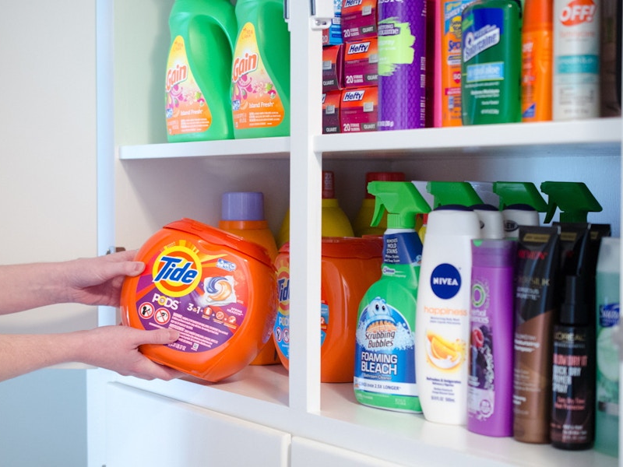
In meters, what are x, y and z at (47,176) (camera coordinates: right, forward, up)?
(-0.52, 1.44, 0.11)

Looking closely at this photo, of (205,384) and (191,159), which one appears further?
(191,159)

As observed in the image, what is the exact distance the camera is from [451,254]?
1.08 meters

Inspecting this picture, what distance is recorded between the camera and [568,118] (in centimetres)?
89

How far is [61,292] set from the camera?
1400 millimetres

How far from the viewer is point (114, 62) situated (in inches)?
57.6

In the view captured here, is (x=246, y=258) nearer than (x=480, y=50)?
No

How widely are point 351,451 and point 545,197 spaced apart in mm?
673

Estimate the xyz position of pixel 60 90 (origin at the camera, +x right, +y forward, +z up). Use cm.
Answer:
(-50, 145, 28)

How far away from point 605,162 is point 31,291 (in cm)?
108

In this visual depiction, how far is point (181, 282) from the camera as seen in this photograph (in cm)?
125

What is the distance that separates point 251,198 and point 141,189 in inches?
9.0

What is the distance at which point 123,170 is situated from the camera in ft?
4.87

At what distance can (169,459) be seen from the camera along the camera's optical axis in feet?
4.47

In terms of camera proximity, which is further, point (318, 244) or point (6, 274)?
point (6, 274)

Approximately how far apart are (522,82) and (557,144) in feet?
0.32

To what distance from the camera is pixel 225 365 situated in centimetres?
127

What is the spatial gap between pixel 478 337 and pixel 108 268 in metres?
0.68

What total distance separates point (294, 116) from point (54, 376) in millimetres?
859

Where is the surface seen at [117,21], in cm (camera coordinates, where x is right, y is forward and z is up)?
(-39, 146, 42)

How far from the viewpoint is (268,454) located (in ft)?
3.90

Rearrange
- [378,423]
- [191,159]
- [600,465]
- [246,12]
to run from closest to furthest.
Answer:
[600,465], [378,423], [246,12], [191,159]

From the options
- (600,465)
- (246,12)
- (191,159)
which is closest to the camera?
(600,465)
